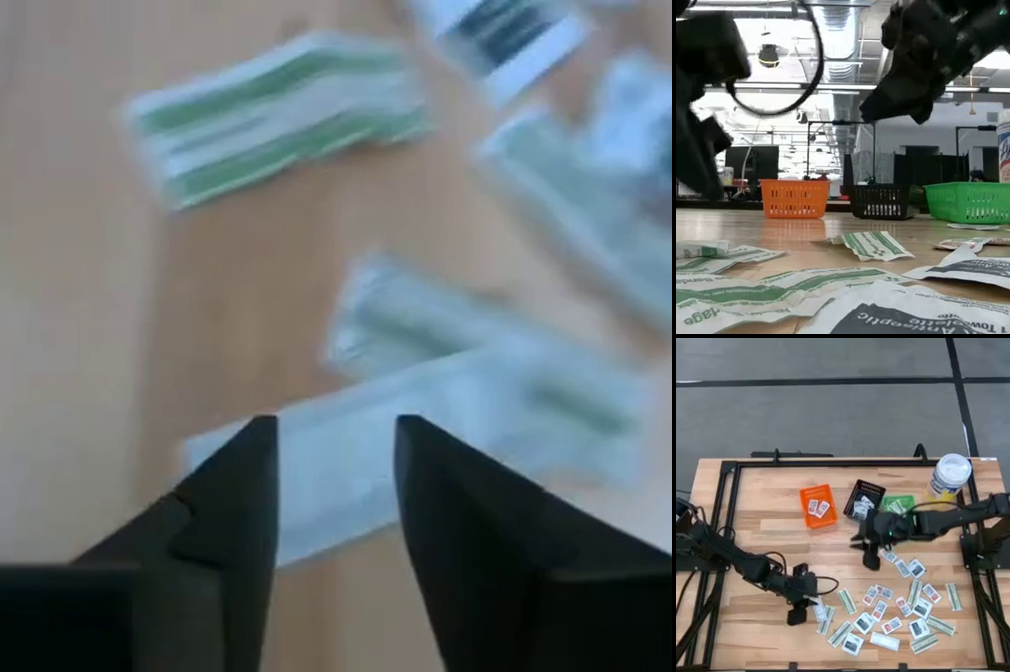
To center the long pale packet seen at <342, 464> on the tool axis, the gripper moves zero centimetres to the right and two centimetres down.
